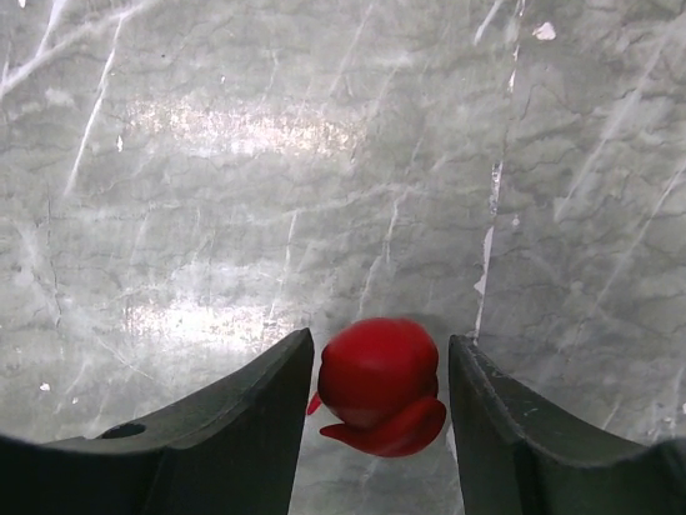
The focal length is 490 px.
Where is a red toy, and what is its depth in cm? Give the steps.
Location: (379, 384)
Opposite edges: (366, 451), (401, 319)
Span in pixels = √((401 − 366)² + (451 − 319)²) = 137 px
Physical span ≈ 3.6 cm
Distance = focal length × physical span / span in pixels = 490 × 3.6 / 137 = 12.9 cm
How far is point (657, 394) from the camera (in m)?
0.18
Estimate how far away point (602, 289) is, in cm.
17.1
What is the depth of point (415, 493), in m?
0.18
